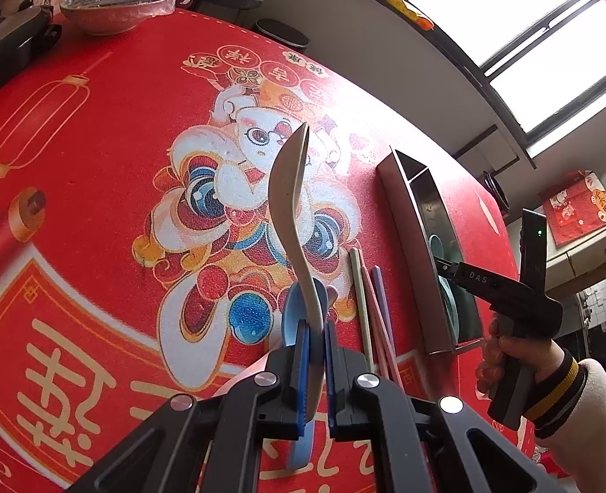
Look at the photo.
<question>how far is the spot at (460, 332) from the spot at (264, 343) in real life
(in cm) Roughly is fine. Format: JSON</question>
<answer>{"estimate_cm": 27}</answer>
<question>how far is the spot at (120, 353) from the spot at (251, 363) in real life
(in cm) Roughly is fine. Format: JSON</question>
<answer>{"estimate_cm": 9}</answer>
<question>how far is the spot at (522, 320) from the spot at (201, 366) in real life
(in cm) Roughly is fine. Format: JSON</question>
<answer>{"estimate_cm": 27}</answer>
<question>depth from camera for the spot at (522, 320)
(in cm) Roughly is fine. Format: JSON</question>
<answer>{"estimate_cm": 18}</answer>
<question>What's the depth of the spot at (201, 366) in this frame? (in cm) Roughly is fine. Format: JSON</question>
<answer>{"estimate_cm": 16}</answer>
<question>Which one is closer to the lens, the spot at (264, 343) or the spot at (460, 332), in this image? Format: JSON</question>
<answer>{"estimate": "spot at (264, 343)"}</answer>
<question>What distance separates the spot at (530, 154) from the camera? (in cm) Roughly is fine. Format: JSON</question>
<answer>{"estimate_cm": 127}</answer>
